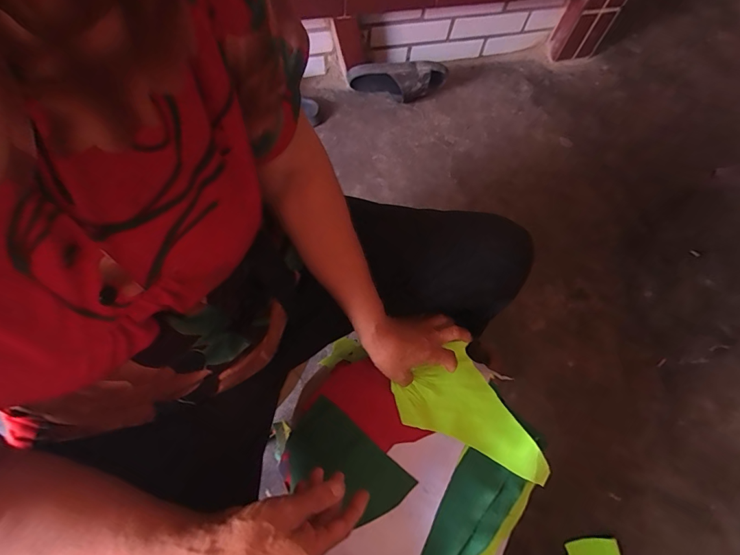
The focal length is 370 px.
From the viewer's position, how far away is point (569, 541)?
760 mm

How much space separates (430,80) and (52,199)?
3.614 feet

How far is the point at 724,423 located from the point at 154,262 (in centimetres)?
117.1

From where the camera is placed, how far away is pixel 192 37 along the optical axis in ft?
0.653

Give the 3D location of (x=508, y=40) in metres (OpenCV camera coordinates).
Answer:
(0.429, -0.732, 1.155)

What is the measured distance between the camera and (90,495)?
0.986ft

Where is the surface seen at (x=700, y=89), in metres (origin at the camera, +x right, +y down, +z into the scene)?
(1.063, -0.605, 1.204)

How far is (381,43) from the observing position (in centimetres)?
108.9

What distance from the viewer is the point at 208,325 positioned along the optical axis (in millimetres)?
331

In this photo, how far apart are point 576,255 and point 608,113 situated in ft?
1.735

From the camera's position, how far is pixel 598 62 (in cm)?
119.0

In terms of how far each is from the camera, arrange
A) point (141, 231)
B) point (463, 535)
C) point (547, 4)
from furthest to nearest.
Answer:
1. point (547, 4)
2. point (463, 535)
3. point (141, 231)

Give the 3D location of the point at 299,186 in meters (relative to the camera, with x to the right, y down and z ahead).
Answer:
(-0.068, -0.088, 0.360)

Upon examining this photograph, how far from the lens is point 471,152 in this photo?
1.084 m

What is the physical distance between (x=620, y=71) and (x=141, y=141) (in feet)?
4.828

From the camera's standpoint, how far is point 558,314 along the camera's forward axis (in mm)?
920

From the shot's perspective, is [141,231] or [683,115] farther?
[683,115]

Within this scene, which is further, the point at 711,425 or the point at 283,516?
the point at 711,425

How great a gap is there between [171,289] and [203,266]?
28 mm

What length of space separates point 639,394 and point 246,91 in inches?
39.60

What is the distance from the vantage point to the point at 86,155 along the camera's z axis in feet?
0.613

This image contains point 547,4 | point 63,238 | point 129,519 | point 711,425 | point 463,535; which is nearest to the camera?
point 63,238

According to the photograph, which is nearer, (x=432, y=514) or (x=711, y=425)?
(x=432, y=514)
